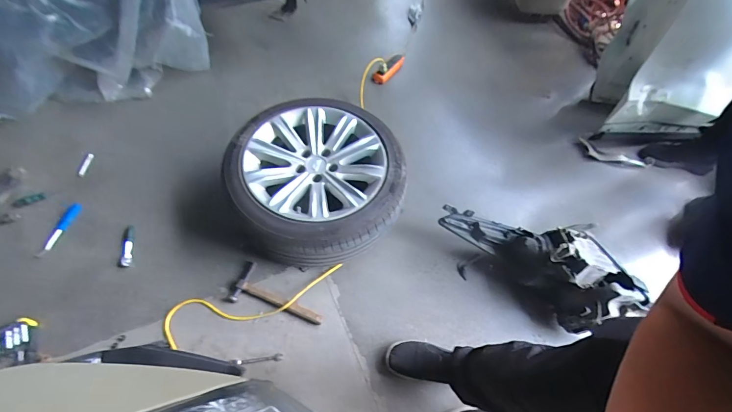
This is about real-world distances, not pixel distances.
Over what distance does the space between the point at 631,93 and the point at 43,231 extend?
2.322 m

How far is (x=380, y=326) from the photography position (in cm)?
113.4

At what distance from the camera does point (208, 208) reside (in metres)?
1.278

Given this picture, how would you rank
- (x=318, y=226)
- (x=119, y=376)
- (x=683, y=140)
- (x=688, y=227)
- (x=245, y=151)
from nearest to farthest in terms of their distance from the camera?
(x=119, y=376) → (x=318, y=226) → (x=245, y=151) → (x=688, y=227) → (x=683, y=140)

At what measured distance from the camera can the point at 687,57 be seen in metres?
1.373

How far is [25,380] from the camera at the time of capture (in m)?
0.320

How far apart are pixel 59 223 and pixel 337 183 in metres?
1.040

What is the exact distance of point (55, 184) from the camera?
131.1 centimetres

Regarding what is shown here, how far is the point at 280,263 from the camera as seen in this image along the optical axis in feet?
3.924

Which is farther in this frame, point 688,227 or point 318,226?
point 688,227

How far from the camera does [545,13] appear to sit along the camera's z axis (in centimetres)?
209.1

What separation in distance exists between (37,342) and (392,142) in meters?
1.276

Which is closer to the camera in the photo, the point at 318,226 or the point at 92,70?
the point at 318,226

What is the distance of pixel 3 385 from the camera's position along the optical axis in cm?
31.2

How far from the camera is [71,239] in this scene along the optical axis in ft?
4.018

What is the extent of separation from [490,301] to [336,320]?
53.0cm

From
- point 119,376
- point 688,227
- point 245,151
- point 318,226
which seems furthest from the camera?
point 688,227

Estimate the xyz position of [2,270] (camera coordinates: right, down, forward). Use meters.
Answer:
(-1.180, 0.209, 1.127)

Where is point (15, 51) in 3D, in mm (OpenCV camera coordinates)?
(-1371, -605, 1359)

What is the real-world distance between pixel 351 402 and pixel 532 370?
59.9 centimetres

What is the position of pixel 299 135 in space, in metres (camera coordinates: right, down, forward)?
(-0.239, -0.253, 1.243)

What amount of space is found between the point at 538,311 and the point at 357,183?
2.467 ft

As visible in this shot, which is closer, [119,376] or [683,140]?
[119,376]
